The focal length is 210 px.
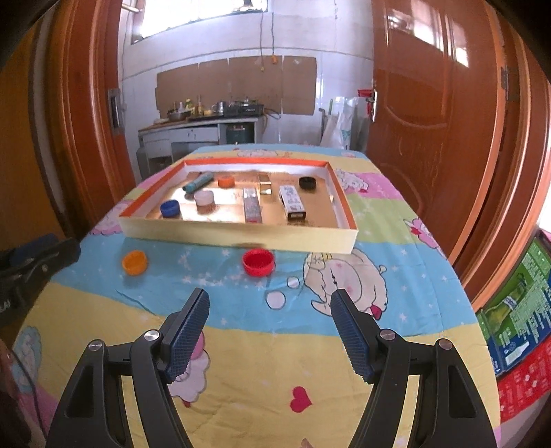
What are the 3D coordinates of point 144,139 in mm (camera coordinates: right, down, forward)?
(-1272, -964, 1684)

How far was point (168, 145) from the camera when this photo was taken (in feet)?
5.659

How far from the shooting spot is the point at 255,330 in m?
0.155

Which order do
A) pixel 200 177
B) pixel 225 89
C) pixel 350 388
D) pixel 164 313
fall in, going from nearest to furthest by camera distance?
pixel 350 388 < pixel 164 313 < pixel 200 177 < pixel 225 89

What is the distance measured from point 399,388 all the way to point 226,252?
0.677 ft

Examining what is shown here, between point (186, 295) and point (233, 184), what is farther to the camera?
point (233, 184)

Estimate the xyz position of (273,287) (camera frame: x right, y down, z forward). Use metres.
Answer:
(0.001, 0.047, 0.190)

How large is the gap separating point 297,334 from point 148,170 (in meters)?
2.439

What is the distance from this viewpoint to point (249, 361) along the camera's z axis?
0.133 meters

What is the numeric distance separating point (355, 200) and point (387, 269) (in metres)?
0.155

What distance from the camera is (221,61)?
63.73 inches

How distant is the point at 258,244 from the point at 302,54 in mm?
2265

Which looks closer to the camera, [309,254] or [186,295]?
[186,295]

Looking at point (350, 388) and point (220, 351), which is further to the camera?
point (220, 351)

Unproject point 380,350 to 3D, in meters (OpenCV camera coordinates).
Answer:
(0.041, 0.043, 0.064)

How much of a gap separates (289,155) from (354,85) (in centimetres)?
195.4

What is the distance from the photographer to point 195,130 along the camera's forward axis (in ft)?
5.323

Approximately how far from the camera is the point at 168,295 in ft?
0.581

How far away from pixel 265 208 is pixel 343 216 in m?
0.107

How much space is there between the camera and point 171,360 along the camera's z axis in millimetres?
61

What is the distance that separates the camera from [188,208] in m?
0.298

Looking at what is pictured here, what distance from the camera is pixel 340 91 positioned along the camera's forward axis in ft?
5.695

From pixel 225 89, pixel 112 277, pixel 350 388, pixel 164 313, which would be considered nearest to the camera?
pixel 350 388
